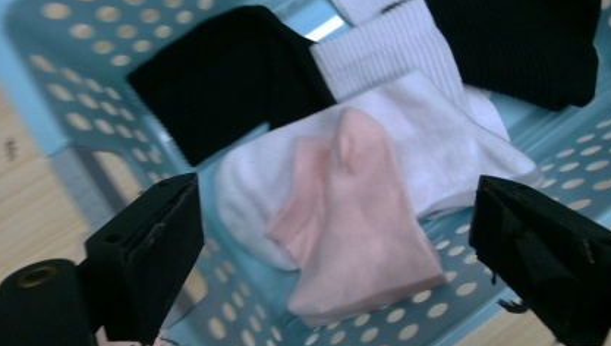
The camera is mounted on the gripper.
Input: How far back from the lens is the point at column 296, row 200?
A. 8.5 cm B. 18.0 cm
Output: B.
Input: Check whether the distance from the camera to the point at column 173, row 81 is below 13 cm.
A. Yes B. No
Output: B.
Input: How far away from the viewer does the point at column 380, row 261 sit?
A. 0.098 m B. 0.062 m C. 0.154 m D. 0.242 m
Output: C.
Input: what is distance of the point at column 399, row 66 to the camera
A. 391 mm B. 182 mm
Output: B.
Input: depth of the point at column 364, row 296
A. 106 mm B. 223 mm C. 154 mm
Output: C.
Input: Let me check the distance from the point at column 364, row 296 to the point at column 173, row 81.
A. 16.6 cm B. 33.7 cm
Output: A.
